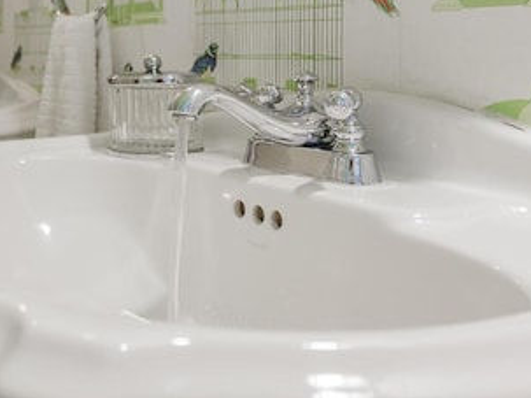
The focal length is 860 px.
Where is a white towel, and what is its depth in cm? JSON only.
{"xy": [76, 78], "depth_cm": 162.9}
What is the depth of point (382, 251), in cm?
90.0
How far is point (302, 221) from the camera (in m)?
0.993
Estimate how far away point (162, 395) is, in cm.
57.2
